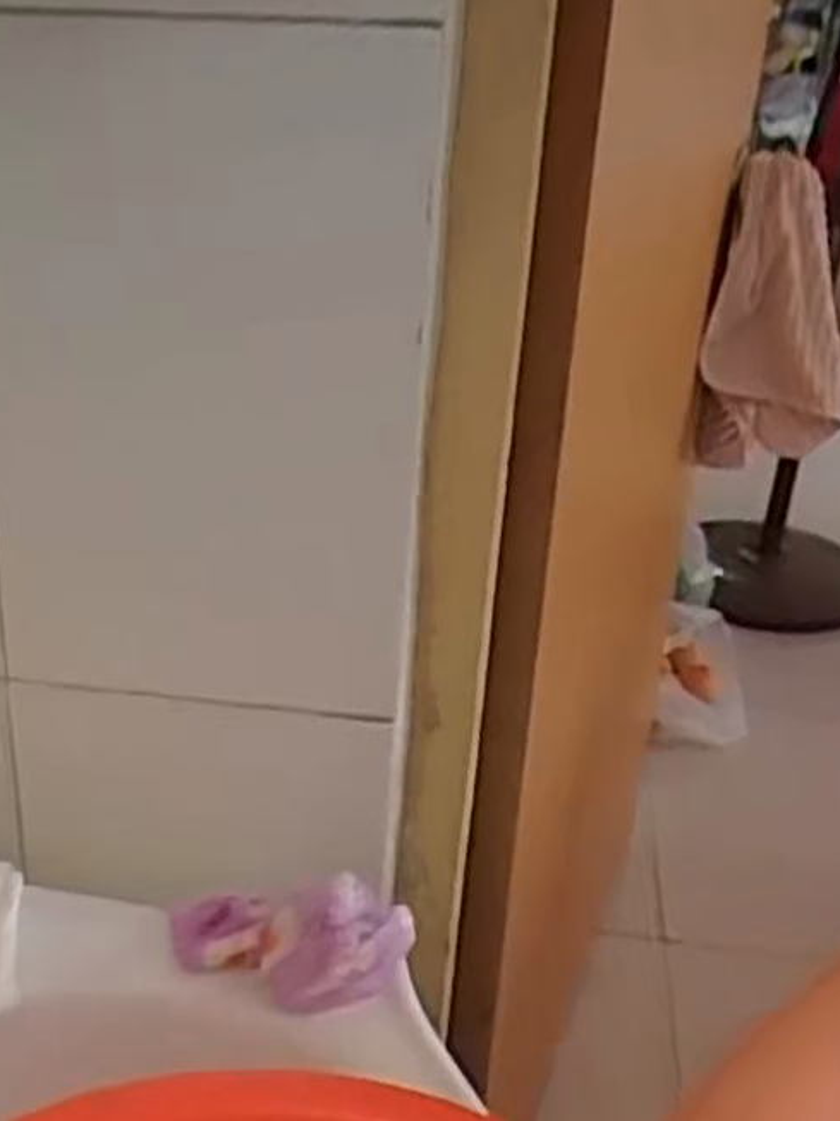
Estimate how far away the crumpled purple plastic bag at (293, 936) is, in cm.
73.6
